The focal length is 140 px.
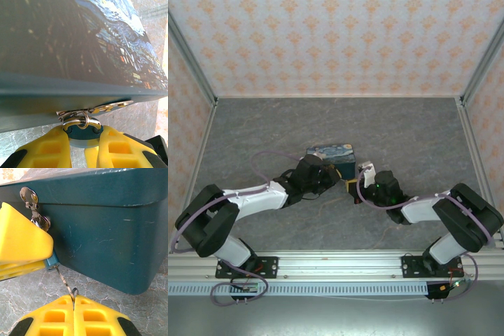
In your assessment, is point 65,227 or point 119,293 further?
point 119,293

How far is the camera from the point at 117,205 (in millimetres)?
63

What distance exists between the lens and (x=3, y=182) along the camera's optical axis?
56.6 cm

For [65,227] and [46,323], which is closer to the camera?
[46,323]

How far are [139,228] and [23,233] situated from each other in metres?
0.064

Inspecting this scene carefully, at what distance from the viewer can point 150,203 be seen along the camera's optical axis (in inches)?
2.31

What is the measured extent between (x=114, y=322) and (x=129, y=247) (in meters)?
0.037

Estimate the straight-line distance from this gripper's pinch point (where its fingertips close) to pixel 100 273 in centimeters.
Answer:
2.7

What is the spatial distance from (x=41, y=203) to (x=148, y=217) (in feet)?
0.228

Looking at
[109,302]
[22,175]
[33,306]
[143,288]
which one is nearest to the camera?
[143,288]

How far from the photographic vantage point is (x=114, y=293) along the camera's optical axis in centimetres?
15.1

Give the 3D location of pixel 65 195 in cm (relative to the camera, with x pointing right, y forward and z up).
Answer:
(-1.1, 7.8, 3.2)

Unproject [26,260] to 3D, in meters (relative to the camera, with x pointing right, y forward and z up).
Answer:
(-0.034, 0.079, -0.005)

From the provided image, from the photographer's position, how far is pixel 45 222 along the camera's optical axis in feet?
0.328

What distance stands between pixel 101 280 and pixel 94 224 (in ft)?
0.143

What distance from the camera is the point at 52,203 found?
0.290 ft

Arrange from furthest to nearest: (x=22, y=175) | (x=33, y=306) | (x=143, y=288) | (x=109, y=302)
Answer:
(x=22, y=175) → (x=33, y=306) → (x=109, y=302) → (x=143, y=288)

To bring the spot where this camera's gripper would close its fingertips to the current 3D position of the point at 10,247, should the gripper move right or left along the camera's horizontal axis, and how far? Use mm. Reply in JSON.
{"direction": "left", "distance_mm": 34}

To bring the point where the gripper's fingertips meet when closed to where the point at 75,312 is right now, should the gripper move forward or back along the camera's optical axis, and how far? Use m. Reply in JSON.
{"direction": "back", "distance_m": 0.025}

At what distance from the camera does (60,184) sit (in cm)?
7.5

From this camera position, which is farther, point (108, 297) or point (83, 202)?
point (108, 297)

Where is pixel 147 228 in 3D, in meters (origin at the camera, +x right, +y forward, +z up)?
(0.030, 0.066, 0.011)

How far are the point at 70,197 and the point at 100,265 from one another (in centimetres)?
4.7

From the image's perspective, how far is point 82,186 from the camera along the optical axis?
0.068 meters

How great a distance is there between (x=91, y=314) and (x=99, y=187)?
2.51 inches

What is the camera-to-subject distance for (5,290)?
0.225 m

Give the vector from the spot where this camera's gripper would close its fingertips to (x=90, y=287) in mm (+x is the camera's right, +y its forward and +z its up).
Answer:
(13, 72, -9)
